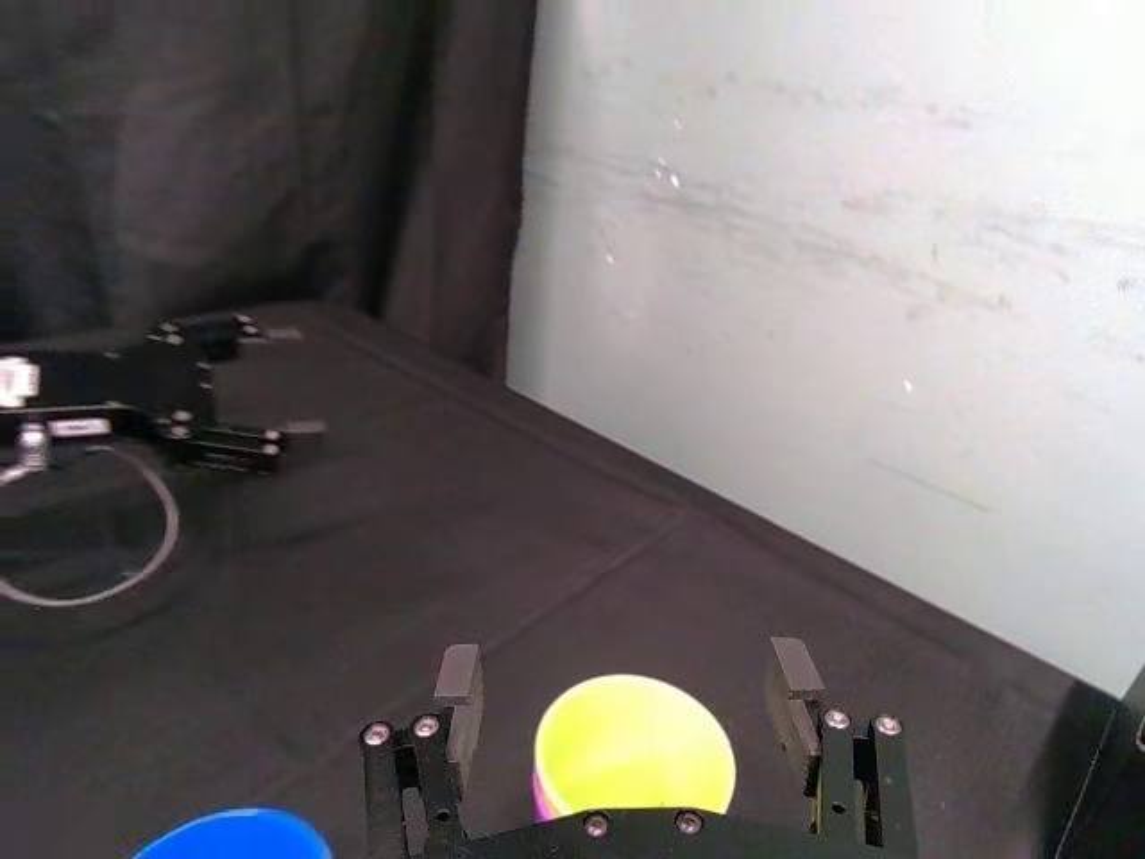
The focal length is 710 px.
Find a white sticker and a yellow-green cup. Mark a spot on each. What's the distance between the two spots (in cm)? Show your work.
White sticker: pixel (18, 371), depth ≈ 33.0 cm
Yellow-green cup: pixel (627, 741), depth ≈ 26.2 cm
Gap across the image ≈ 31.8 cm
Depth gap = 33.0 − 26.2 = 6.8 cm
Straight-line distance = √(gap across the image² + depth gap²) = √(31.8² + 6.8²) = 32.5 cm
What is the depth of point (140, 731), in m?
0.318
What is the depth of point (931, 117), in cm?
60.1
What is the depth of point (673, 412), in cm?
89.4
